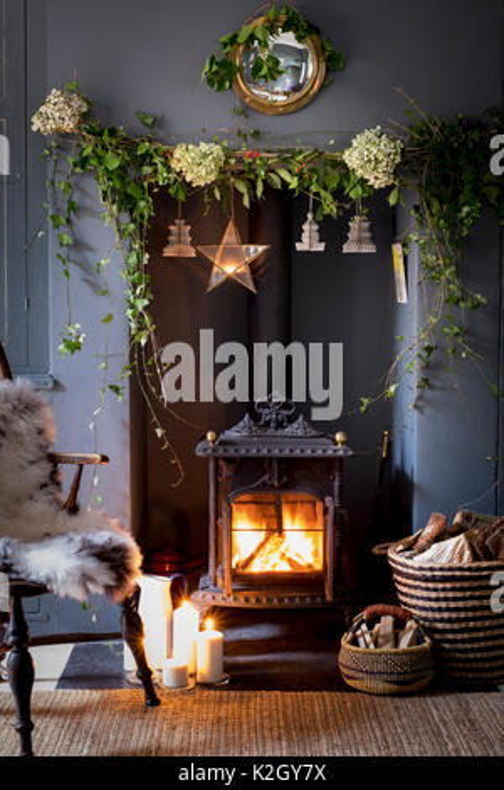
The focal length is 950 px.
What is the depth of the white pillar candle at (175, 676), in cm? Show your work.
Opposite edges: (172, 658), (172, 689)
Real size ≈ 10.4 cm
Apparent size = 689 − 658 = 31 px
Distance = focal length × real size / apparent size = 950 × 10.4 / 31 = 318.7 cm
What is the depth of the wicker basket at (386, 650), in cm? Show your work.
Opposite edges: (337, 655), (434, 656)
Real size ≈ 31.8 cm
Apparent size = √((434 − 337)² + (656 − 655)²) = 97 px
Distance = focal length × real size / apparent size = 950 × 31.8 / 97 = 311.4 cm
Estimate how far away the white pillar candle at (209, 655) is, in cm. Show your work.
Opposite edges: (209, 618), (209, 685)
Real size ≈ 22.7 cm
Apparent size = 685 − 618 = 67 px
Distance = focal length × real size / apparent size = 950 × 22.7 / 67 = 321.9 cm
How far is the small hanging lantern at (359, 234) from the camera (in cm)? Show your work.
Opposite edges: (359, 214), (359, 254)
Real size ≈ 15.2 cm
Apparent size = 254 − 214 = 40 px
Distance = focal length × real size / apparent size = 950 × 15.2 / 40 = 361.0 cm
